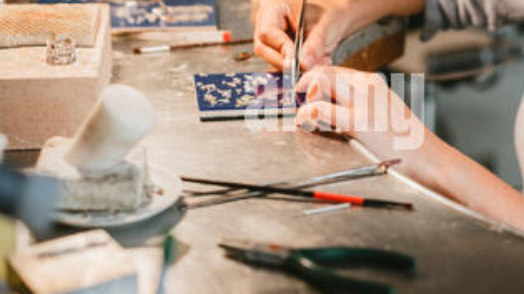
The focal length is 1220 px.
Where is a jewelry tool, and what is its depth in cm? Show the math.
Location: (303, 193)
Edges: (182, 178), (411, 206)
Span in the image = √((411 − 182)² + (206 − 178)²) = 231 px
True span ≈ 17.0 cm
Depth = focal length × true span ÷ span in the image = 1220 × 17.0 ÷ 231 = 89.8 cm
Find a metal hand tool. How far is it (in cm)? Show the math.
Location: (293, 183)
Edges: (187, 205), (400, 161)
Span in the image = √((400 − 187)² + (205 − 161)²) = 217 px
True span ≈ 16.0 cm
Depth = focal length × true span ÷ span in the image = 1220 × 16.0 ÷ 217 = 90.0 cm
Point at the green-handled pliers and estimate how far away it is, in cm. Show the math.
Location: (325, 264)
Edges: (220, 246), (411, 271)
Span in the image = √((411 − 220)² + (271 − 246)²) = 193 px
True span ≈ 13.0 cm
Depth = focal length × true span ÷ span in the image = 1220 × 13.0 ÷ 193 = 82.2 cm
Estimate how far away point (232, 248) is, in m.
0.836
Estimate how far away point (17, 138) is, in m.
0.951
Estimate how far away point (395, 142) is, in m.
0.973
